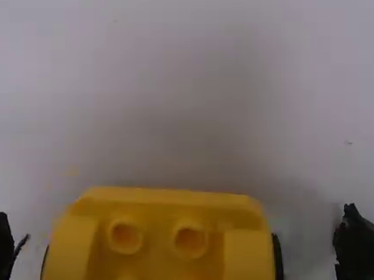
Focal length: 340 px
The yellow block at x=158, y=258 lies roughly 0.01 metres from the fingertips.
